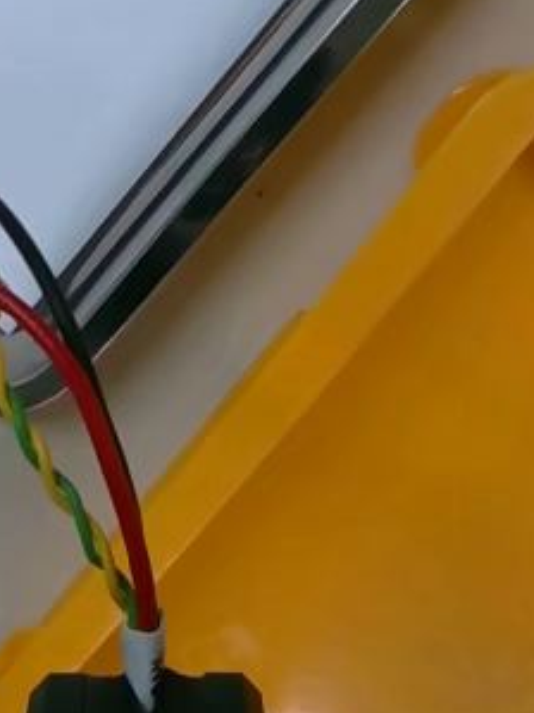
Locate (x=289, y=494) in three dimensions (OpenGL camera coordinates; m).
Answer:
(0.007, -0.046, -0.332)

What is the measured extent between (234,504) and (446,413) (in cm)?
7.8

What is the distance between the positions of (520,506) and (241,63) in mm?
173

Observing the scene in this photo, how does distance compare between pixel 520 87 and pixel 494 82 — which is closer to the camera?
pixel 520 87

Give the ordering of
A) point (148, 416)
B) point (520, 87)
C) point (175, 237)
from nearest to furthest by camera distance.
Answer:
point (520, 87)
point (175, 237)
point (148, 416)

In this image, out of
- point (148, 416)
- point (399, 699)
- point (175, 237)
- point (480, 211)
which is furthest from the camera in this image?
point (399, 699)

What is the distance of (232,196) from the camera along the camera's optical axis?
0.268 m

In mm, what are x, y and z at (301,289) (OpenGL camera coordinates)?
(11, 22, -308)

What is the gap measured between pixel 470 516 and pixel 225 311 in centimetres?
10.8

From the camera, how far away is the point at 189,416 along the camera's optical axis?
32.2 centimetres

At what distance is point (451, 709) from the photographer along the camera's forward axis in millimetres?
360

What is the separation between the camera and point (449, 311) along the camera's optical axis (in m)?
0.309

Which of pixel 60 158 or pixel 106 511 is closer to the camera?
pixel 60 158

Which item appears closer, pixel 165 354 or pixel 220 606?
pixel 165 354

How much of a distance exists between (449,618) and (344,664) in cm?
4.1

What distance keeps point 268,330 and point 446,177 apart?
100 millimetres

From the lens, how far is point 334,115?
11.33 inches

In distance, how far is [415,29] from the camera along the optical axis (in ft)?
0.916

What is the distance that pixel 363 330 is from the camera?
0.796 ft

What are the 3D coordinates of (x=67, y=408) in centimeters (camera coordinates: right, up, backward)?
(-6.9, -1.8, -32.5)

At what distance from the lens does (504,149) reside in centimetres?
22.6

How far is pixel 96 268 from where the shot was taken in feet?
0.955

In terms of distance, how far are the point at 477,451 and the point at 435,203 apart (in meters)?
0.120
